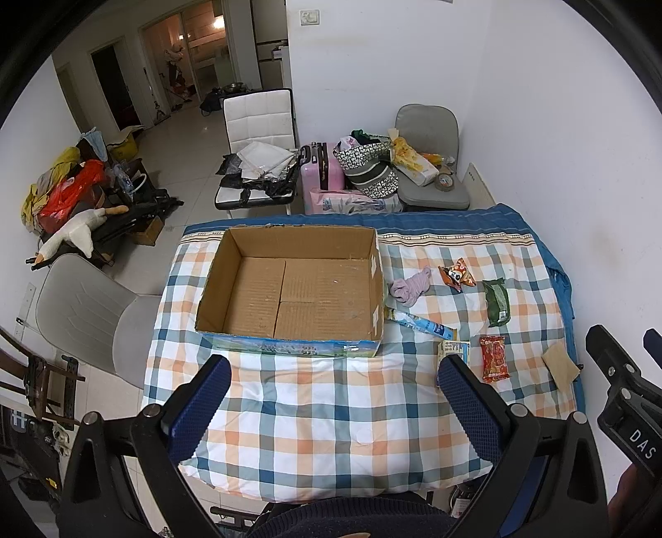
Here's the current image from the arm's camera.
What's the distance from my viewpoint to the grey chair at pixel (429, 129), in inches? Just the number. 45
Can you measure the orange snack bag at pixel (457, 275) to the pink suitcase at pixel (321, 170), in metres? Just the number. 0.93
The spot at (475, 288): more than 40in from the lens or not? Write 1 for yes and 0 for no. 0
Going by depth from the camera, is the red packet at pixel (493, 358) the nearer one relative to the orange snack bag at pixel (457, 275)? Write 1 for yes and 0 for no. 1
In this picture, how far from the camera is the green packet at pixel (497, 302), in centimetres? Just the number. 51
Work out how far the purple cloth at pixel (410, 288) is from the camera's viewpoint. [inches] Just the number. 22
